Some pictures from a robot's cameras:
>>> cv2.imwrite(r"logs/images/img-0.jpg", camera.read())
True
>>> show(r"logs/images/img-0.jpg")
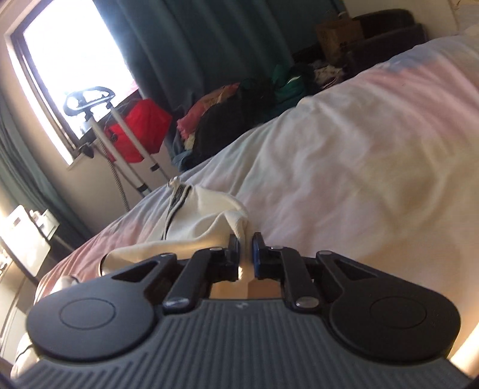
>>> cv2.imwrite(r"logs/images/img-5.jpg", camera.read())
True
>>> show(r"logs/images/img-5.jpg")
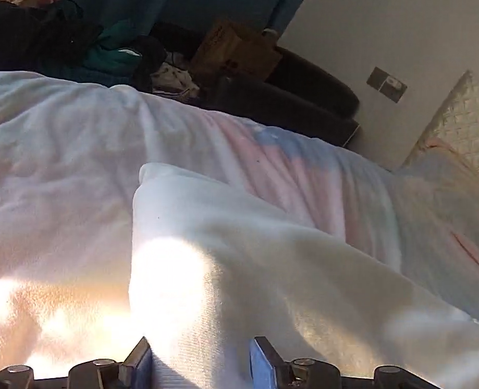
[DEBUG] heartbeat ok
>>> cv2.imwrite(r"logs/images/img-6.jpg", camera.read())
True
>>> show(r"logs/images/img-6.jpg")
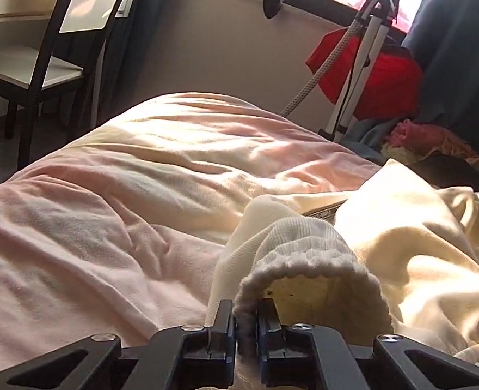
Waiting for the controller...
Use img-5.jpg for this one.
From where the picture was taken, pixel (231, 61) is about 144cm away.
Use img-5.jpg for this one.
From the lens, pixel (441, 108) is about 125cm away.
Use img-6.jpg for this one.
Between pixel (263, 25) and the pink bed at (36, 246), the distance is 162cm.
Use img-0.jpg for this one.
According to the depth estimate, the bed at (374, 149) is 23cm from the camera.
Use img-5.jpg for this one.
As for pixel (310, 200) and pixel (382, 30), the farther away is pixel (382, 30).
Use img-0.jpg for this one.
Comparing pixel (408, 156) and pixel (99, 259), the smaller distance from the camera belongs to pixel (408, 156).
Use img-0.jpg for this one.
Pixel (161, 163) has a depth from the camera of 126cm.
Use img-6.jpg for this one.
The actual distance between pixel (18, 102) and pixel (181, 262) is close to 115cm.
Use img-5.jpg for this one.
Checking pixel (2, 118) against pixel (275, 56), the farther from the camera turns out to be pixel (275, 56).
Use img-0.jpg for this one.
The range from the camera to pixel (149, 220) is 36cm.
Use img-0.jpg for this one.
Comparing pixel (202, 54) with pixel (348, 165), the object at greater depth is pixel (202, 54).
